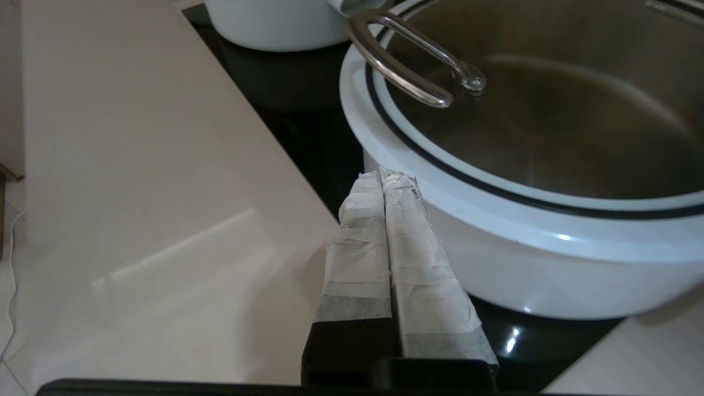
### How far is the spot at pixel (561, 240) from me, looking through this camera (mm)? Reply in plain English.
From the lens, the spot at pixel (561, 240) is about 190 mm away.

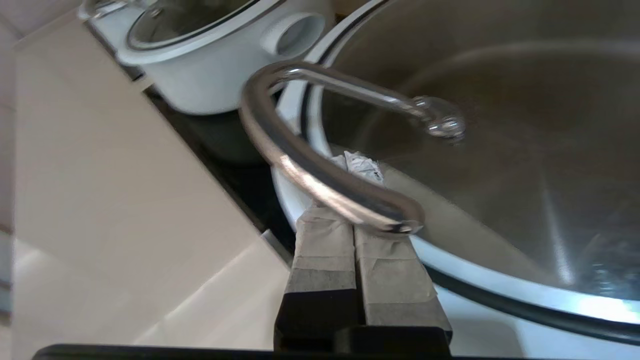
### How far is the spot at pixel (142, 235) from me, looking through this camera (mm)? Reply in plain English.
From the lens, the spot at pixel (142, 235) is about 377 mm away.

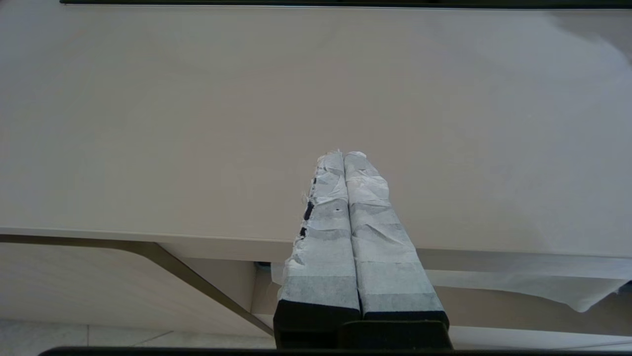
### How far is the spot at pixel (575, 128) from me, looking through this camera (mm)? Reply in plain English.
From the lens, the spot at pixel (575, 128) is about 275 mm away.

